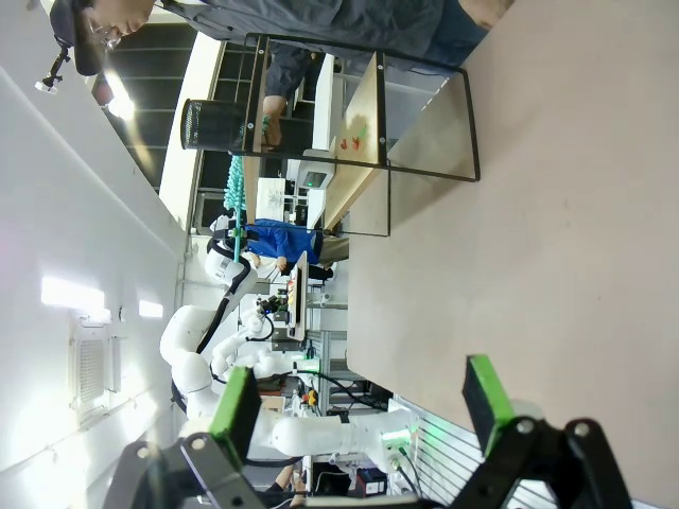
Figure out whether the spot at x=118, y=405 or the spot at x=568, y=220 is nearer the camera.
a: the spot at x=568, y=220
b: the spot at x=118, y=405
a: the spot at x=568, y=220
Check which of the spot at x=115, y=240 and the spot at x=177, y=180 is farther from the camera.
a: the spot at x=115, y=240
b: the spot at x=177, y=180
b: the spot at x=177, y=180
From where this photo was taken, how far away is the spot at x=651, y=383?
a: 23 centimetres
b: 40 centimetres
a: 23 centimetres
